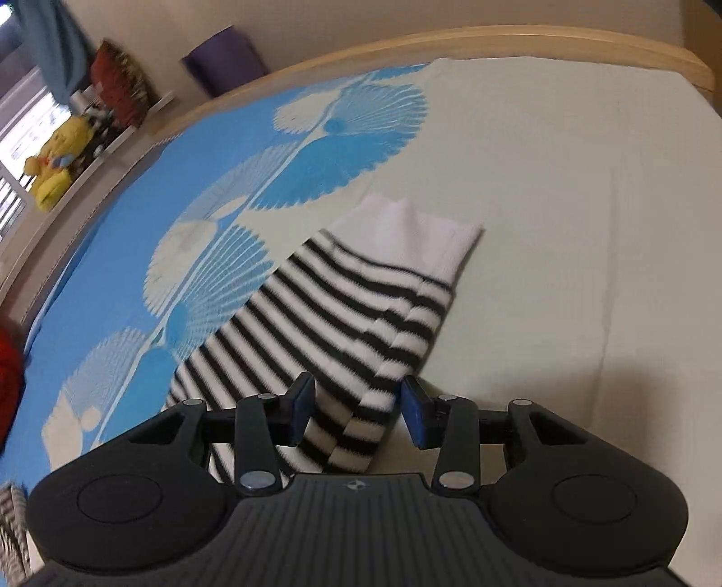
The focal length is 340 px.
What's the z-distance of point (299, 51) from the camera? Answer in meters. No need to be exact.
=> Around 0.83 m.
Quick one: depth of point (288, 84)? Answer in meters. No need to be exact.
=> Around 0.55 m.
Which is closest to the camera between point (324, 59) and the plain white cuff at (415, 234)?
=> The plain white cuff at (415, 234).
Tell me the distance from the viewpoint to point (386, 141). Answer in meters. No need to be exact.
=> Around 0.31 m.
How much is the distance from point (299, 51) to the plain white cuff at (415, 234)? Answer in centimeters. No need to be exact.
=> Around 98 cm.
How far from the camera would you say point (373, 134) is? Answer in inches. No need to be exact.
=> Around 13 in.
